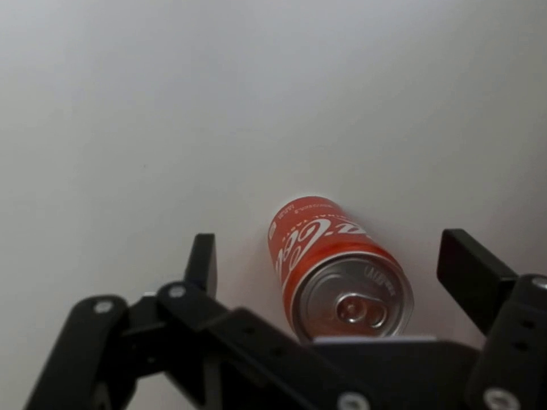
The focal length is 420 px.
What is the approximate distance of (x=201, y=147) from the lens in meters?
0.269

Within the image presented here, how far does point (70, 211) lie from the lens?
26.8 cm

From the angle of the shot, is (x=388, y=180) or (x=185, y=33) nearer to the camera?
(x=185, y=33)

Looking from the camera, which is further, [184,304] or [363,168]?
[363,168]

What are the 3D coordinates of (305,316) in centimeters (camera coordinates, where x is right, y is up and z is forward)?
(1.4, -5.0, 18.7)

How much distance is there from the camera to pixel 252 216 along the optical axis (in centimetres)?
28.5

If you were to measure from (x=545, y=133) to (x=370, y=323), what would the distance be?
0.204m

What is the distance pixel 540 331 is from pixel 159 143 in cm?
22.5

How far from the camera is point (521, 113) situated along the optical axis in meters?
0.292

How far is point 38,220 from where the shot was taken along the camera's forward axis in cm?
26.7

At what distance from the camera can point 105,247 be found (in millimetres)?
277

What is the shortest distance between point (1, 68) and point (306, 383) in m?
0.263

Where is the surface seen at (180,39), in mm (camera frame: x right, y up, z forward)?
(-57, 101, 251)

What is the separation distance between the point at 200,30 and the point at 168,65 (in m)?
0.029

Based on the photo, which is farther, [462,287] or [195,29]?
[195,29]

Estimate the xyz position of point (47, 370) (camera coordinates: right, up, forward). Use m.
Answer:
(-0.047, -0.035, 0.085)

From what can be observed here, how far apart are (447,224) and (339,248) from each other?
0.150 m

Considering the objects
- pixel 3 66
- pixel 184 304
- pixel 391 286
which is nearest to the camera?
pixel 184 304

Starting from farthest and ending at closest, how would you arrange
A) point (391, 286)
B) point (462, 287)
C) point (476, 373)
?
point (391, 286) → point (462, 287) → point (476, 373)

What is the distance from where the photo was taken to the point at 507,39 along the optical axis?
0.278m

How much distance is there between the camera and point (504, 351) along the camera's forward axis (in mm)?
87

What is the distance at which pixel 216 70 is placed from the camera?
0.259 metres

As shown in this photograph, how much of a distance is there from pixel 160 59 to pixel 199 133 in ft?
0.164
